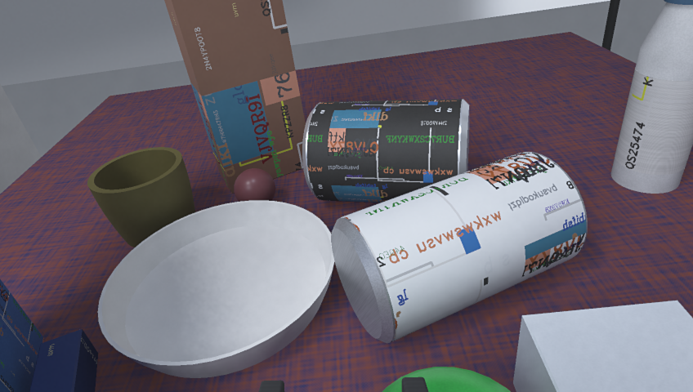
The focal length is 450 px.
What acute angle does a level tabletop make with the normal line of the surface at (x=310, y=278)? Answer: 90°.
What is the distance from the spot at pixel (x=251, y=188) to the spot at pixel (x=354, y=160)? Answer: 9 cm.
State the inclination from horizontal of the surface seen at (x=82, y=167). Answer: 0°.
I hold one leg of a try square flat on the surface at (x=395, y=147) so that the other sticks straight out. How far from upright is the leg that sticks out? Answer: 56°.
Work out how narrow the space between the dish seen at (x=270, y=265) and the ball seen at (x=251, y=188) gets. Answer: 1 cm.
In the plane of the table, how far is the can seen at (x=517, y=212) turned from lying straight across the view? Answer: 24°.
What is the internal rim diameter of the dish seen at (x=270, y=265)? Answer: 13 cm.
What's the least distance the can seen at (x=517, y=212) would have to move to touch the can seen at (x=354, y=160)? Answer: 1 cm.
